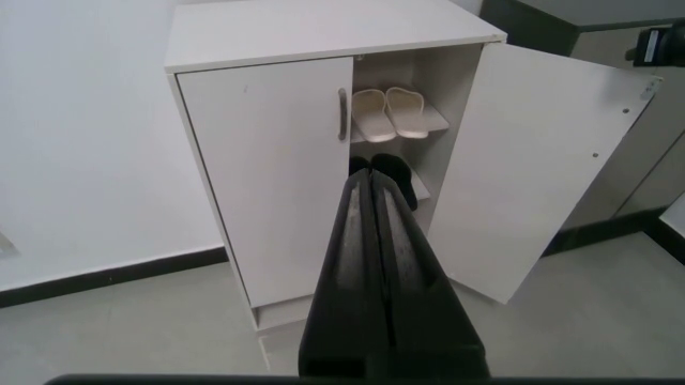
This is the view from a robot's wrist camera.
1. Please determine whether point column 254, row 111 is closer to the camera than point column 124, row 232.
yes
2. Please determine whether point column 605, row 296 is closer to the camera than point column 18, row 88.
no
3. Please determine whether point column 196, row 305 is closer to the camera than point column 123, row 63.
no
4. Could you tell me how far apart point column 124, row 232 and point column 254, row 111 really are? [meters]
about 0.681 meters
